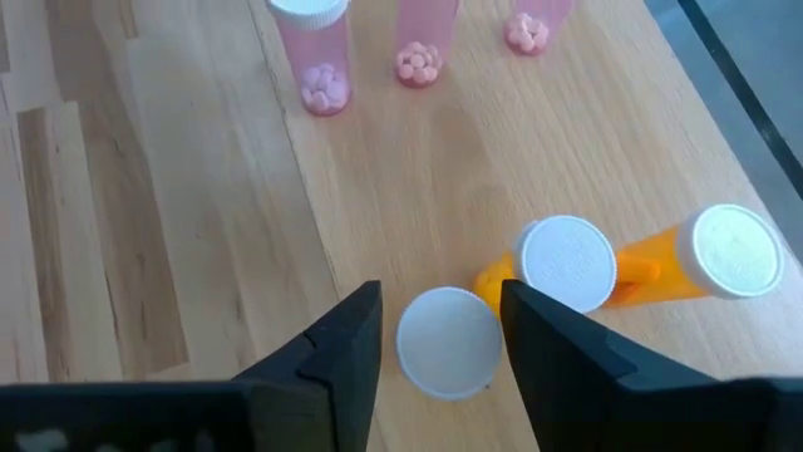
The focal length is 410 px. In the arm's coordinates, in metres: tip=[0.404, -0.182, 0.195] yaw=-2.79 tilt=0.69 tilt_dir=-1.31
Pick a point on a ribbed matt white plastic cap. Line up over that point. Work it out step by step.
Ribbed matt white plastic cap: pixel (729, 250)
Where the gripper would land: (449, 295)
Error right in the picture ≈ 0.078 m
Error up in the picture ≈ 0.011 m
Picture right, in the arm's axes = (cos(yaw), sin(yaw)) = (cos(-2.79), sin(-2.79)) = (-0.939, -0.344)
Picture up, in the arm's axes = (-sin(yaw), cos(yaw)) = (0.344, -0.939)
Move = error right * picture right + error up * picture up = 0.078 * (-0.939, -0.344) + 0.011 * (0.344, -0.939) = (-0.069, -0.037) m
Target = tip + move = (0.404, -0.182) + (-0.069, -0.037) = (0.335, -0.219) m
Distance to move = sqrt((-0.069)^2 + (-0.037)^2) = 0.078 m
Lined up before moving (within 0.02 m)? 0.078 >= 0.02, so no
